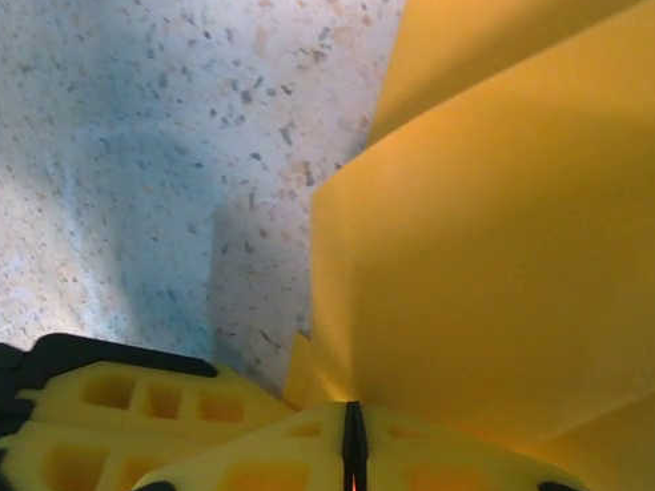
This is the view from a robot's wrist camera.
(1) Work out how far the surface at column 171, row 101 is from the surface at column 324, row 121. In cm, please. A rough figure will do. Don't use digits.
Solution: Five centimetres.
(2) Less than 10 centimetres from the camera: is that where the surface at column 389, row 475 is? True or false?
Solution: True.
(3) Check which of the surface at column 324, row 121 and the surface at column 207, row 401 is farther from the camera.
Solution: The surface at column 207, row 401.
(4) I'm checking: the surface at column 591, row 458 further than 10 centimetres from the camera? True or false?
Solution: False.
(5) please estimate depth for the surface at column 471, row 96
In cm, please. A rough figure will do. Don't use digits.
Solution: Seven centimetres.
